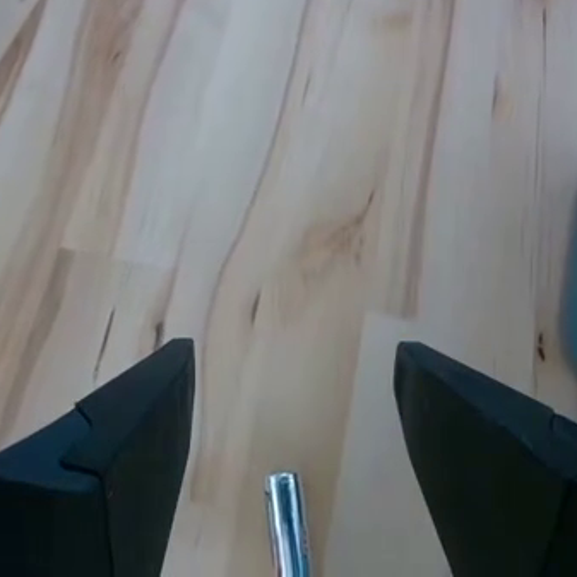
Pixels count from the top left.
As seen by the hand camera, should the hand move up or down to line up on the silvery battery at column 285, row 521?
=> down
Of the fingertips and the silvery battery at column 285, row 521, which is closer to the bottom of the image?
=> the silvery battery at column 285, row 521
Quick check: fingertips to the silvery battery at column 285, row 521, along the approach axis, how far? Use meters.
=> 0.062 metres
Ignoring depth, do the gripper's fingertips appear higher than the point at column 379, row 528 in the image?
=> yes
